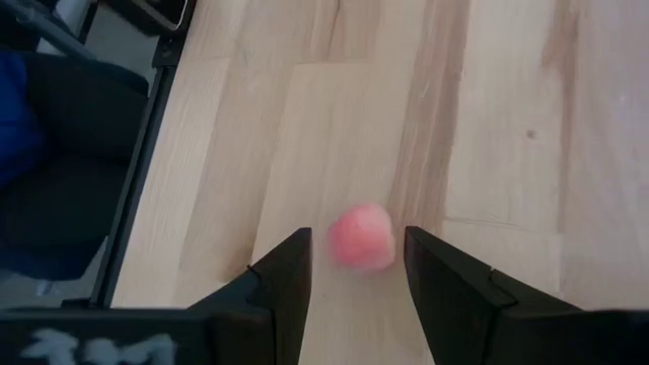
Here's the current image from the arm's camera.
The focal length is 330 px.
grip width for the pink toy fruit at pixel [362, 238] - 3.1 centimeters
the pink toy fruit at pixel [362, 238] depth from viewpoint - 14.3 centimeters
